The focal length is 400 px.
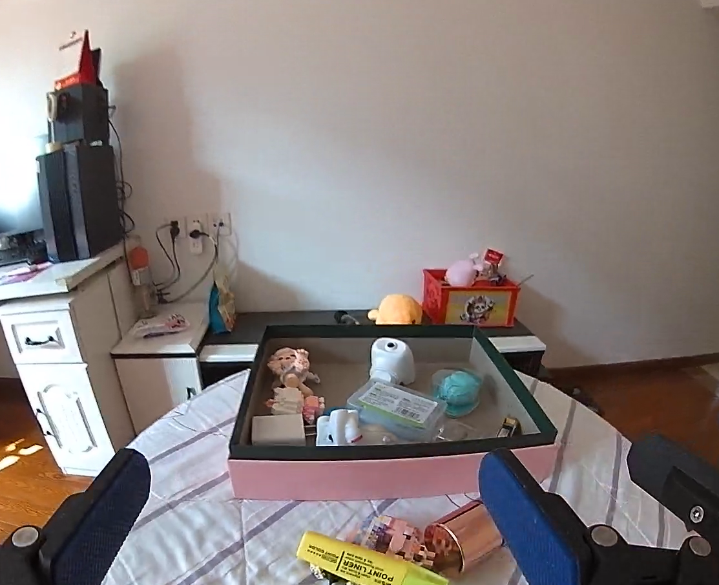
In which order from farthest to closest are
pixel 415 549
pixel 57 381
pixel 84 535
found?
pixel 57 381 → pixel 415 549 → pixel 84 535

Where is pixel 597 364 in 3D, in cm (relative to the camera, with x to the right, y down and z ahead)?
(132.3, 35.2, 188.0)

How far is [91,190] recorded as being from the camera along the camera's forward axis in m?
1.030

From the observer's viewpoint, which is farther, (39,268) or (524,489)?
(39,268)

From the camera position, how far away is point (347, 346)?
0.511 meters

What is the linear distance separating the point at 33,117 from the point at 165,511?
67.92 inches

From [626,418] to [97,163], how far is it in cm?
242.3

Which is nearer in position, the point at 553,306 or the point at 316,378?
the point at 316,378

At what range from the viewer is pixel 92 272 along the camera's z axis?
99.0 cm

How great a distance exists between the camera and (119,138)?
123.0cm

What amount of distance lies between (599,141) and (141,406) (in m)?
2.189

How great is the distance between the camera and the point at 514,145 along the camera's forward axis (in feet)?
4.829

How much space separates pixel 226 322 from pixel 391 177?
798 mm

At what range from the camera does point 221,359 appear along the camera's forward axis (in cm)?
116.4

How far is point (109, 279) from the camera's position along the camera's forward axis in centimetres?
110.4

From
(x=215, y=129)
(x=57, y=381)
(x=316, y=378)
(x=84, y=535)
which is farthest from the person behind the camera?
(x=215, y=129)

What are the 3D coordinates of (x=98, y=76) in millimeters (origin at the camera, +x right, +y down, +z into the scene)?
(-876, -803, 1030)

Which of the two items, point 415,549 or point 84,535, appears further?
point 415,549

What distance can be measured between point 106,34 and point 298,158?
0.970 m

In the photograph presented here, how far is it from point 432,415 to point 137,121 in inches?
57.26

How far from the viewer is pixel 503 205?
1.538 meters

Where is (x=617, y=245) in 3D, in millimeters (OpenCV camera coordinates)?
(1287, -266, 1671)

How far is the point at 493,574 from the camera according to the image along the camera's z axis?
22.6 centimetres
